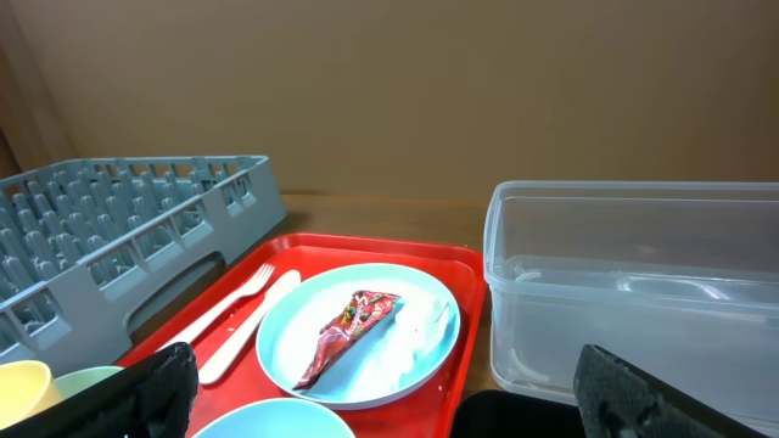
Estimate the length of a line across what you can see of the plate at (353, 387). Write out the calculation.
Actual span ≈ 17.9 cm
Edge pixels: (260, 361), (458, 311)
Apparent span = √((458 − 260)² + (361 − 311)²) = 204 px
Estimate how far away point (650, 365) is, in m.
0.25
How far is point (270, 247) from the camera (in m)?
0.53
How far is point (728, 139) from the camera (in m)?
0.48
